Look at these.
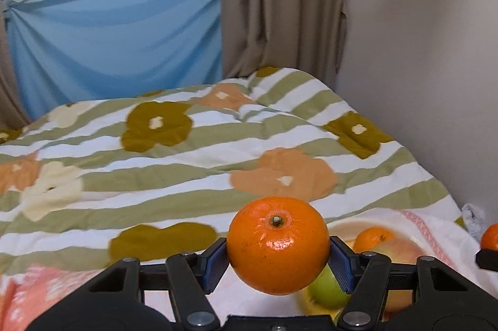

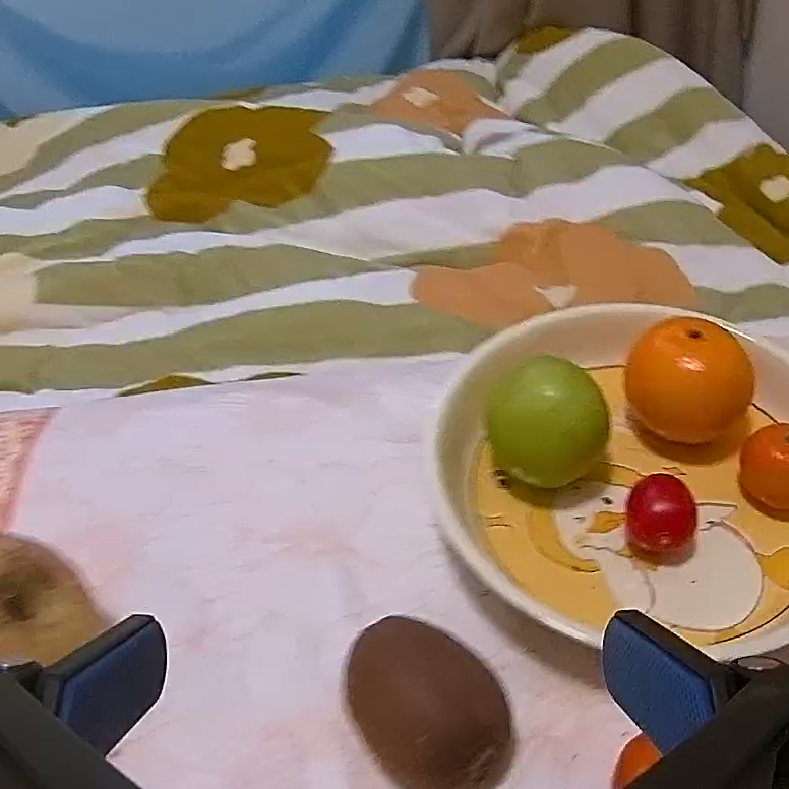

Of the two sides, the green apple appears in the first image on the right.
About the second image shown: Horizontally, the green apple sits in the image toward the right.
